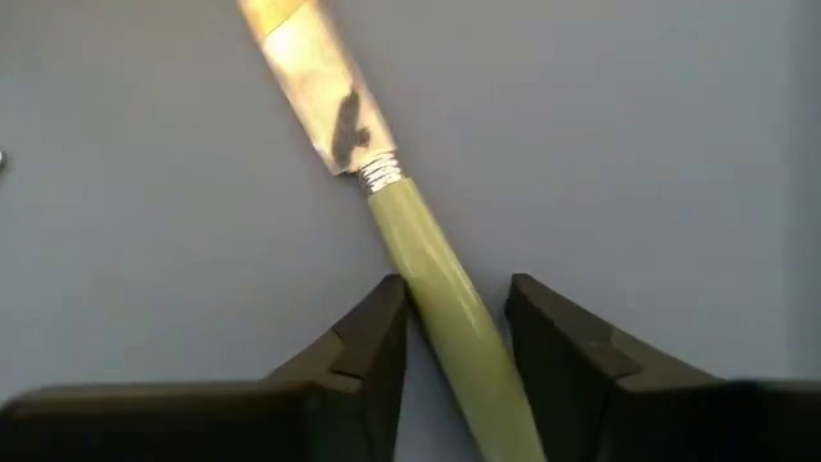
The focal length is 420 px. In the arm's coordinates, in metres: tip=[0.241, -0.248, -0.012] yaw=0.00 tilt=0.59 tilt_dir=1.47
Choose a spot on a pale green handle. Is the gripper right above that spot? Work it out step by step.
Pale green handle: pixel (471, 352)
Going straight down, the gripper lands at: (448, 299)
Error right in the image: about 0.002 m
Error up in the image: about -0.013 m
Image right, in the arm's axes = (cos(yaw), sin(yaw)) = (cos(0.00), sin(0.00)) = (1.000, 0.000)
Image up, in the arm's axes = (-sin(yaw), cos(yaw)) = (0.000, 1.000)
Move = error right * image right + error up * image up = 0.002 * (1.000, 0.000) + (-0.013) * (0.000, 1.000) = (0.002, -0.013) m
Goal = tip + move = (0.241, -0.248) + (0.002, -0.013) = (0.243, -0.261) m
Length of the move = sqrt(0.002^2 + (-0.013)^2) = 0.013 m
Lined up (within 0.02 m)? 0.013 < 0.02, so yes
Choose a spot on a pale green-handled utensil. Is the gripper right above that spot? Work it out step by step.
Pale green-handled utensil: pixel (291, 27)
Going straight down, the gripper lands at: (448, 299)
Error right in the image: about -0.041 m
Error up in the image: about 0.065 m
Image right, in the arm's axes = (cos(yaw), sin(yaw)) = (cos(0.00), sin(0.00)) = (1.000, 0.000)
Image up, in the arm's axes = (-sin(yaw), cos(yaw)) = (0.000, 1.000)
Move = error right * image right + error up * image up = -0.041 * (1.000, 0.000) + 0.065 * (0.000, 1.000) = (-0.041, 0.065) m
Goal = tip + move = (0.241, -0.248) + (-0.041, 0.065) = (0.200, -0.183) m
Length of the move = sqrt((-0.041)^2 + 0.065^2) = 0.077 m
Lined up (within 0.02 m)? 0.077 >= 0.02, so no
